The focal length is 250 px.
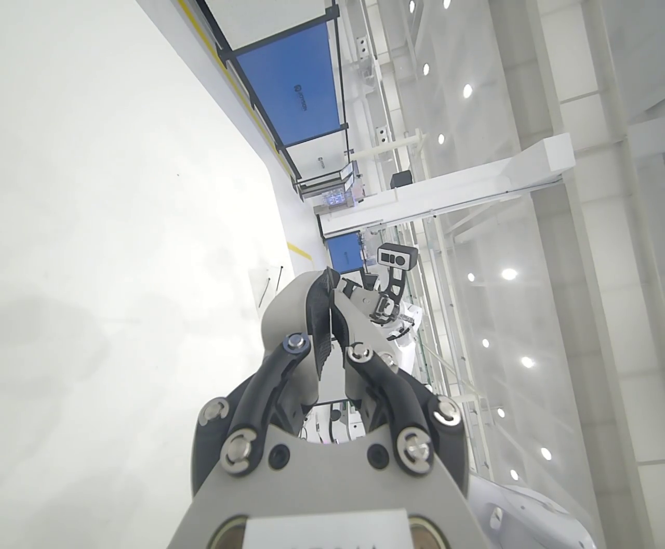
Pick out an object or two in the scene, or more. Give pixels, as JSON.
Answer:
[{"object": "thin black plastic zip tie", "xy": [279, 278]}]

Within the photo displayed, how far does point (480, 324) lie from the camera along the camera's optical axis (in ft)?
14.59

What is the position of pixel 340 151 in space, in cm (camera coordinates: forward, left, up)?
(297.0, -14.8, 177.2)

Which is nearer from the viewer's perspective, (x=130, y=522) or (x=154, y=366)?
(x=130, y=522)

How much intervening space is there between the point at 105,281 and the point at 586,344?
4.25 m

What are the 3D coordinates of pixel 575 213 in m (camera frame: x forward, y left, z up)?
(2.574, -2.767, 0.872)

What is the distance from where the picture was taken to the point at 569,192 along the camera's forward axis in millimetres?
2592

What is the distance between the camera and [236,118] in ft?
5.78

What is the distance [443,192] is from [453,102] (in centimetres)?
167.2

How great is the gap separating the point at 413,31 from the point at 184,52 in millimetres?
5289

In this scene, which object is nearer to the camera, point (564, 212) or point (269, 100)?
point (269, 100)

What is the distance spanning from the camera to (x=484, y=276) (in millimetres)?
4139

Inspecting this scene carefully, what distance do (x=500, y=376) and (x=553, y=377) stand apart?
1.04m

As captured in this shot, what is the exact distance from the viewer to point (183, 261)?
280 millimetres

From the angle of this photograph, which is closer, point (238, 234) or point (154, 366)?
point (154, 366)

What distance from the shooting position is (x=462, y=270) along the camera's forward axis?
4.69 meters

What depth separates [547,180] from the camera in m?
2.87

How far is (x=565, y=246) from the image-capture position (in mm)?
2873
